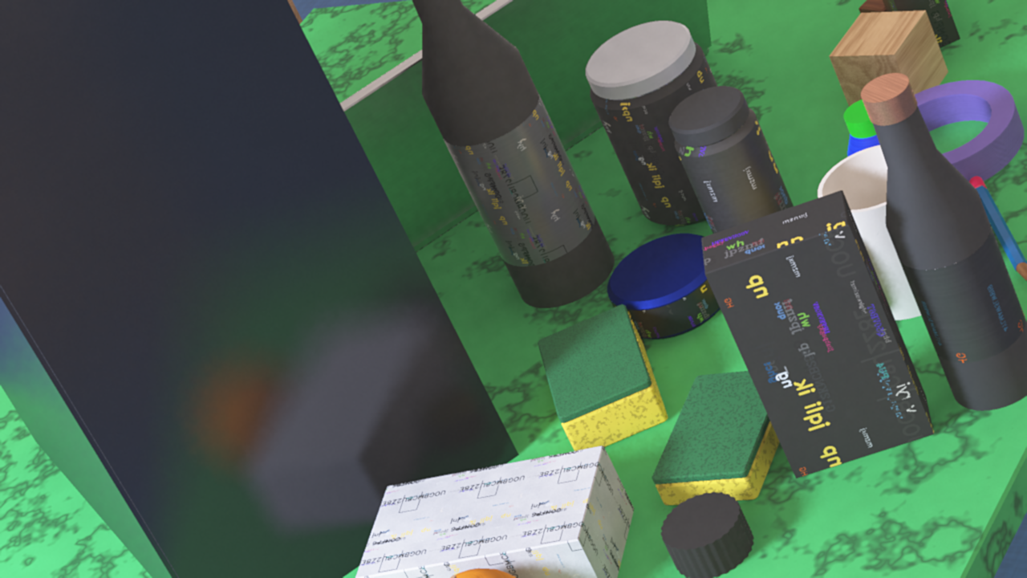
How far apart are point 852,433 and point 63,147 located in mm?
524

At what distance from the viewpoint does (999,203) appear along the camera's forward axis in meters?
1.973

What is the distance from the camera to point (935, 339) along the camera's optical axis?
1779 mm

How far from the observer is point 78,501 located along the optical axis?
7.012 ft

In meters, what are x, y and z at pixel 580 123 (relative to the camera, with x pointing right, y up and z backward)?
(0.053, 0.132, -2.259)

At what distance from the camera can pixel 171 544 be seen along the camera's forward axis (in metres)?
1.854

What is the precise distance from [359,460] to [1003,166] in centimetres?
50.4

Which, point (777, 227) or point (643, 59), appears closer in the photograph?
point (777, 227)

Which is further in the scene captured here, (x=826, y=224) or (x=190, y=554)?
(x=190, y=554)

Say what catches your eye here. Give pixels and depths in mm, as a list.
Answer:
- sponge (717,441): 1836 mm
- cap (707,535): 1761 mm

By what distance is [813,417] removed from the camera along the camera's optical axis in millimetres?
1788

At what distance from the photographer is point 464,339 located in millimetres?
2106

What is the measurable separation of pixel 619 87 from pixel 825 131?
0.616ft

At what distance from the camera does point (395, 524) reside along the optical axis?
1.848 meters

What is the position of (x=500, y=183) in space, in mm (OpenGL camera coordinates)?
(-9, 76, -2032)

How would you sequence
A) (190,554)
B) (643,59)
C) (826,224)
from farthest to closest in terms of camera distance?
(643,59) > (190,554) > (826,224)

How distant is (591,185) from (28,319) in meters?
0.592

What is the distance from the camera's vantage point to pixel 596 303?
2073 millimetres
